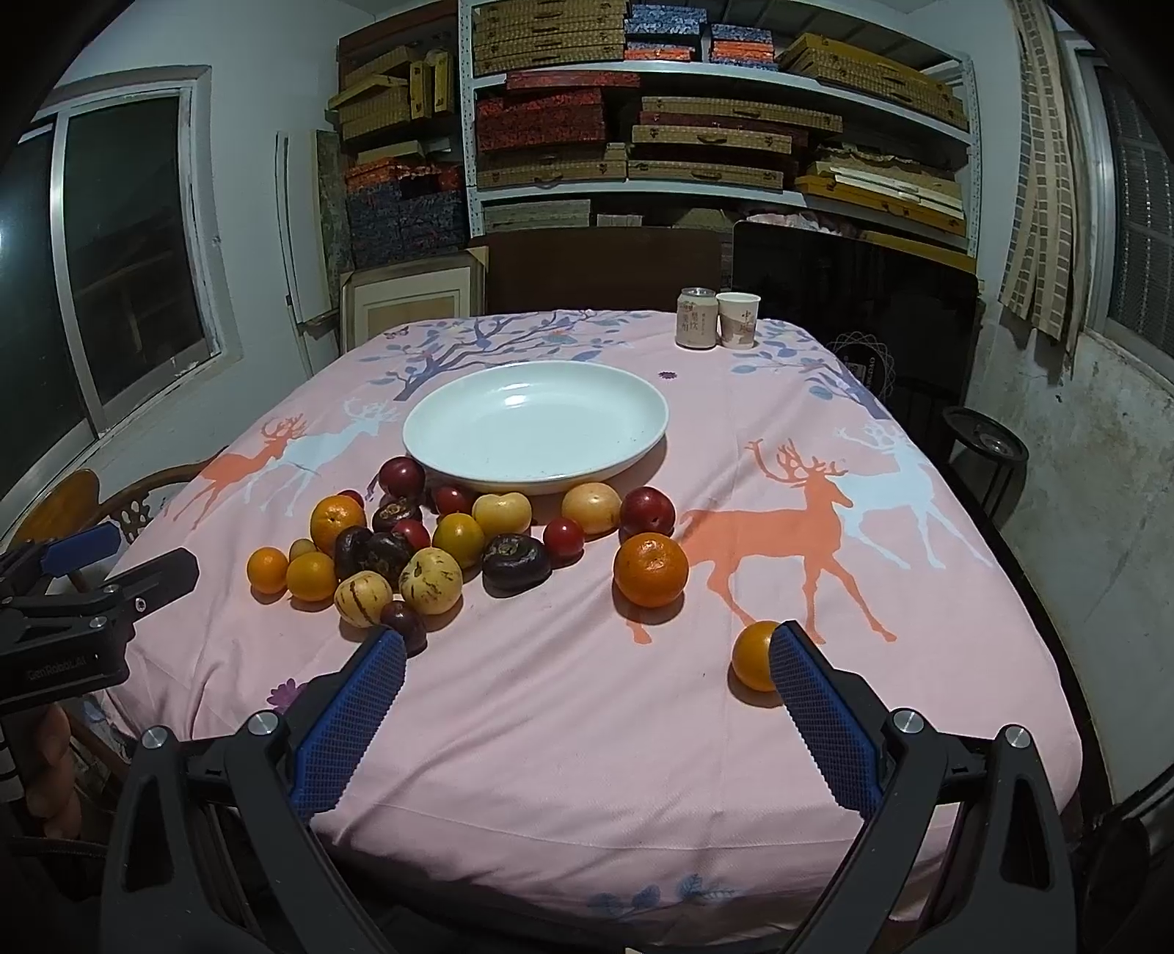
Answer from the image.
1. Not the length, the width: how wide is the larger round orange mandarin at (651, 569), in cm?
4.5 centimetres.
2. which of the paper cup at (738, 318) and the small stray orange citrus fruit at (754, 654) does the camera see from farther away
The paper cup.
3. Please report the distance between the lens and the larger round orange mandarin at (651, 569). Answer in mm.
258 millimetres.
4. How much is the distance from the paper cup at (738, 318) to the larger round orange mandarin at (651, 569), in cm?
53.1 centimetres.
